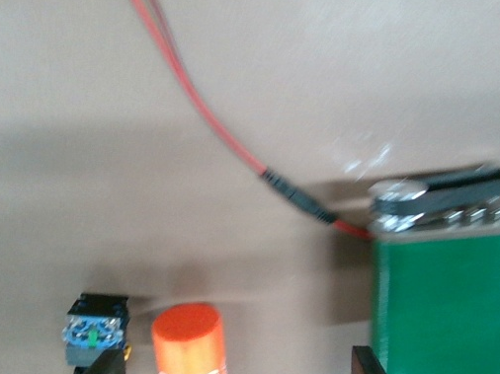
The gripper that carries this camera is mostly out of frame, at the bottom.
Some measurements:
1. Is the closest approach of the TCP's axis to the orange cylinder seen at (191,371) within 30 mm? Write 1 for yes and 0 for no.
0
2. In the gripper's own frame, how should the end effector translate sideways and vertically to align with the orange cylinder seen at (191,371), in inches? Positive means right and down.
(-1.5, 1.9)
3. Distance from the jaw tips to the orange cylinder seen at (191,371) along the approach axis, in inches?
3.2
